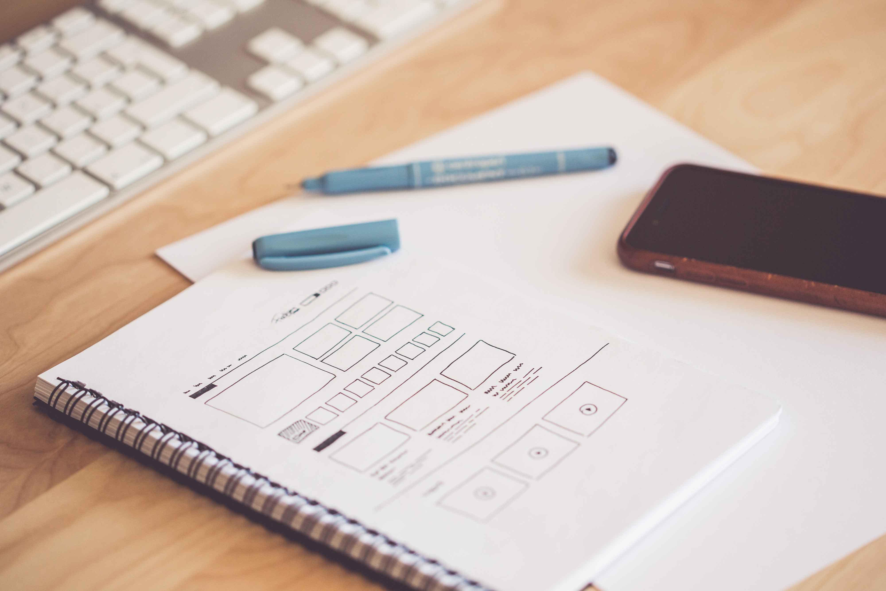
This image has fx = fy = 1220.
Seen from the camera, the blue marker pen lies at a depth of 0.511 m.
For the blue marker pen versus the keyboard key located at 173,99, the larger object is the blue marker pen.
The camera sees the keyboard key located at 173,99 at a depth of 0.522 m.
